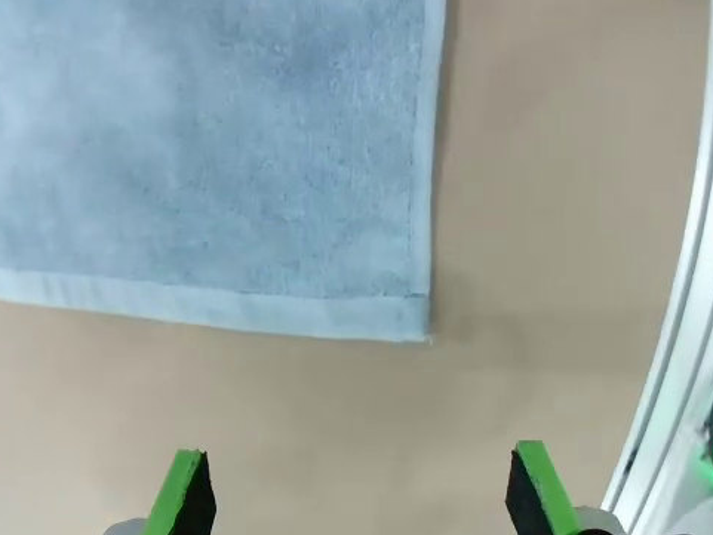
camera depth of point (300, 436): 24cm
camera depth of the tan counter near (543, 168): 19cm
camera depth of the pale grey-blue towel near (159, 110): 21cm
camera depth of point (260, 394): 24cm
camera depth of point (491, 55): 18cm
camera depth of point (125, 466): 26cm
